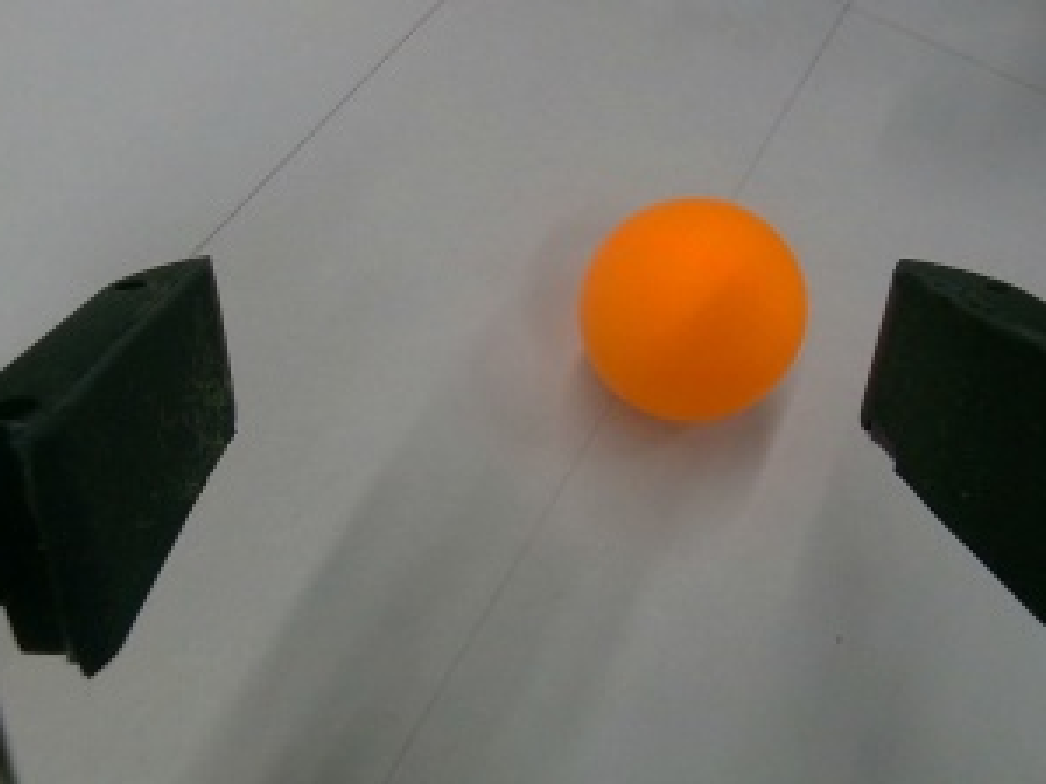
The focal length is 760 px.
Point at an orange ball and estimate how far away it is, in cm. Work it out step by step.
Location: (694, 302)
Opposite edges: (582, 311), (806, 311)
Size in the image = 806 − 582 = 224 px
Actual size ≈ 3.8 cm
Distance = focal length × actual size / size in the image = 760 × 3.8 / 224 = 12.9 cm
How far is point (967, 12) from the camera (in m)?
0.213
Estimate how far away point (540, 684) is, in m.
0.129
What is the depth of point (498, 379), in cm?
15.4
